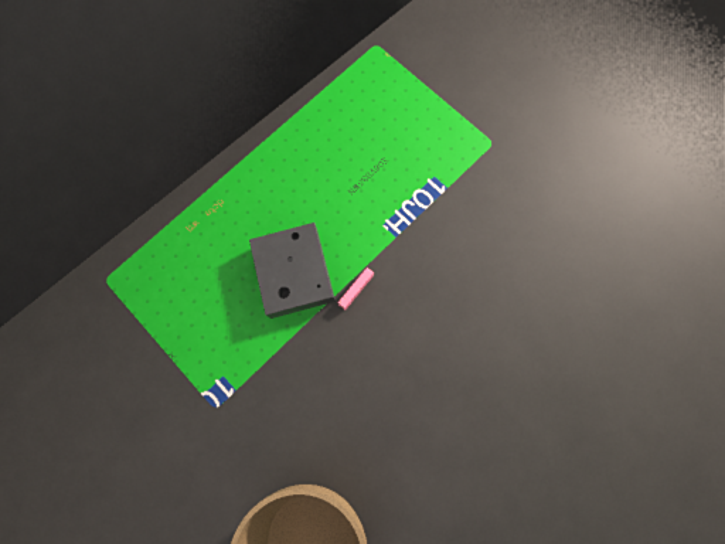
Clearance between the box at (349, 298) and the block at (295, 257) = 5 mm
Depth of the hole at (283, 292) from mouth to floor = 20 mm
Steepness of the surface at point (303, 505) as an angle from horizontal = 0°
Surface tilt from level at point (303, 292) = 0°
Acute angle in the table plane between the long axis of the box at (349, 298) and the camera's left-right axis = 51°
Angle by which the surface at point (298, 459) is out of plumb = 90°
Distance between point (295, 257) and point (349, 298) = 75 mm
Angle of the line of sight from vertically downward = 14°
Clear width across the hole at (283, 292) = 13 mm
